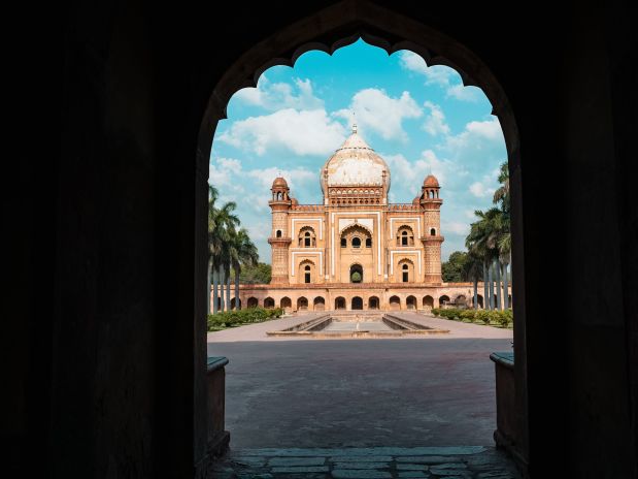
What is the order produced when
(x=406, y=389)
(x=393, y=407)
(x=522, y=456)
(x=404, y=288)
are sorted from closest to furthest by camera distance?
(x=522, y=456), (x=393, y=407), (x=406, y=389), (x=404, y=288)

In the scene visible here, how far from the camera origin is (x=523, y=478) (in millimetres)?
3571

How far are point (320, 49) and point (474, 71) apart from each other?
1218 millimetres

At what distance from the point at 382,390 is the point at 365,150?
45.7m

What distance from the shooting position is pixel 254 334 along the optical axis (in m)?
19.1

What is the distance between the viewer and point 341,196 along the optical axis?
49.6 meters

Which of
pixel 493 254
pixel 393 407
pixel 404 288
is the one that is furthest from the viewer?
pixel 404 288

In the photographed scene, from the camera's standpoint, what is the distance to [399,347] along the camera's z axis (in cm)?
1367

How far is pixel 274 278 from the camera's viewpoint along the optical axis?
49.3 metres

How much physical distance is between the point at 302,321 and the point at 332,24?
2433 centimetres

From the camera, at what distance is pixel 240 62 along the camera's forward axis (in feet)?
12.7

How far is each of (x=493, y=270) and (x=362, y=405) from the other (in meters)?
32.3

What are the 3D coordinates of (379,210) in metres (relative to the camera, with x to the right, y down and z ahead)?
(5.16, -2.50, 48.74)

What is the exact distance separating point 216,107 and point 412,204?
4634 cm

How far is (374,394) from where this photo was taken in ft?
23.1

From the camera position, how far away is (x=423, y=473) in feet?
12.5

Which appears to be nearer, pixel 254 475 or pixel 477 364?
pixel 254 475

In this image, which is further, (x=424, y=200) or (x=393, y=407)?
(x=424, y=200)

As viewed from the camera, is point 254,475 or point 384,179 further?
point 384,179

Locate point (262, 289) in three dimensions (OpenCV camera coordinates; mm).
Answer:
(-4657, 4119, 47841)

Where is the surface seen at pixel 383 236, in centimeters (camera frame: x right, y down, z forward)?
(549, -22, 4851)

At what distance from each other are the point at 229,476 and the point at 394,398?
323 cm

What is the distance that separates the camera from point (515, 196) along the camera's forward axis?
369cm
